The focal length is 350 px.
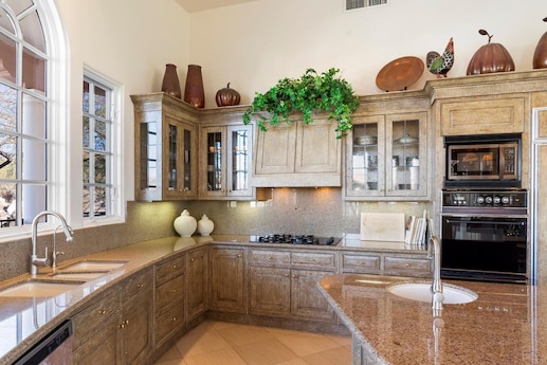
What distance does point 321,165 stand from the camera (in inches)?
145

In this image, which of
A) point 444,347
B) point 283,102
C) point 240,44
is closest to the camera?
point 444,347

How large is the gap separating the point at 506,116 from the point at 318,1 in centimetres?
244

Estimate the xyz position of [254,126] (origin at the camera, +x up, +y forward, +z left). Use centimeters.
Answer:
(63, 396, 22)

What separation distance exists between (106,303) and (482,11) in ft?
14.1

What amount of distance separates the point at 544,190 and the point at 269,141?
98.4 inches

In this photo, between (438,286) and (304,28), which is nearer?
(438,286)

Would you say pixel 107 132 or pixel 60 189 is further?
pixel 107 132

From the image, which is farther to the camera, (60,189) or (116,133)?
(116,133)

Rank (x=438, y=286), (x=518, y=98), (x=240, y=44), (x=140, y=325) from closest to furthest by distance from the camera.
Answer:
(x=438, y=286) < (x=140, y=325) < (x=518, y=98) < (x=240, y=44)

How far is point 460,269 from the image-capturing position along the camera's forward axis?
3.01 m

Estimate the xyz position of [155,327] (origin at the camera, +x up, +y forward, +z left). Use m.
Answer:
(-1.17, 2.75, 0.96)

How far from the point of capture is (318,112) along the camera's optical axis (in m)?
3.74

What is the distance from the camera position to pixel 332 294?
1.72 metres

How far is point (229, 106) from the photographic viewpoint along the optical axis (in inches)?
159

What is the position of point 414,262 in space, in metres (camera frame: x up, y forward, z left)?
(-0.75, 3.26, -1.31)

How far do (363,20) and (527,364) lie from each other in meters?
3.82

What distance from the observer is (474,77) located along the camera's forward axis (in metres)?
3.01

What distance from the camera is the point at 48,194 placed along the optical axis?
2.63m

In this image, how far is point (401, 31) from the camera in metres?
3.89

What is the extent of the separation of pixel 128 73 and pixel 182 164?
1049mm

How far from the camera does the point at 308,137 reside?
12.4 feet

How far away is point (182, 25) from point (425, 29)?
114 inches
